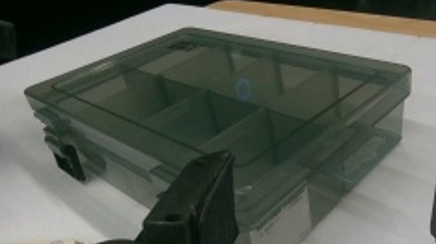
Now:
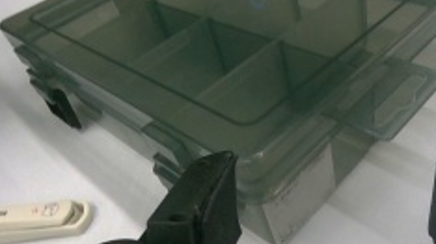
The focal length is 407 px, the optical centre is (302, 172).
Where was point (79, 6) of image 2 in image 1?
[95, 78]
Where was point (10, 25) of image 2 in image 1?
[34, 91]
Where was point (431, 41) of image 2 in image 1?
[390, 112]
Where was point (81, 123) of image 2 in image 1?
[85, 177]
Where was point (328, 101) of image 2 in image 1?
[306, 151]
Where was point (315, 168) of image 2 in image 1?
[294, 207]
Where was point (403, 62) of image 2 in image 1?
[367, 126]
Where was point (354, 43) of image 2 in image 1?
[327, 110]
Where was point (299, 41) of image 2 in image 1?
[282, 109]
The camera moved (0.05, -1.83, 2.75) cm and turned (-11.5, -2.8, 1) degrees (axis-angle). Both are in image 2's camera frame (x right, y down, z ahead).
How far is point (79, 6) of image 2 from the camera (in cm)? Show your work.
Match in image 1: (95, 78)
Lens distortion: small
With the camera's turn undone = (95, 78) rotated by (11.5, 2.8, -1) degrees = (104, -6)
Shift in x = 104 - 79 = 25 px
Pixels from centre = 104 - 302 = -198 px
Depth = (focal length · move right - pixels from centre · move ahead) / shift = (407 · 0.05 - (-198) · 2.75) / 25 = (20.35 - (-544.5)) / 25 = 564.85 / 25 = 22.6 cm
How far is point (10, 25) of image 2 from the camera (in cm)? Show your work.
Match in image 1: (34, 91)
Lens distortion: small
With the camera's turn undone = (34, 91) rotated by (11.5, 2.8, -1) degrees = (44, 10)
Shift in x = 44 - 10 = 34 px
Pixels from centre = 44 - 302 = -258 px
Depth = (focal length · move right - pixels from centre · move ahead) / shift = (407 · 0.05 - (-258) · 2.75) / 34 = (20.35 - (-709.5)) / 34 = 729.85 / 34 = 21.5 cm
